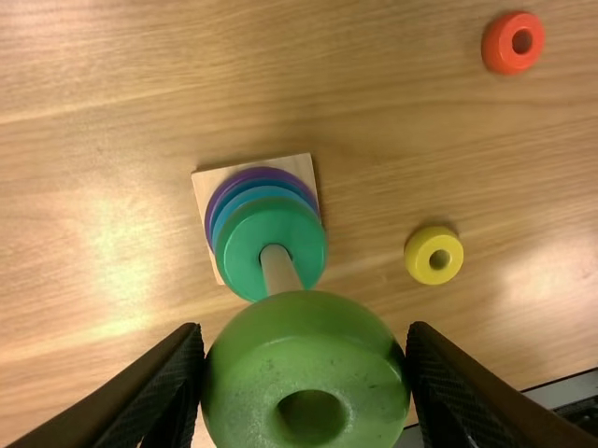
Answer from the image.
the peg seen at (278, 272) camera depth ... 15.5 centimeters
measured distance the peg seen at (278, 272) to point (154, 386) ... 9.1 centimeters
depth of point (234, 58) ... 24.9 centimeters
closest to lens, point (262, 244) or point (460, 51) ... Point (262, 244)
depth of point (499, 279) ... 33.9 centimeters
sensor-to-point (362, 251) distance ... 30.4 centimeters
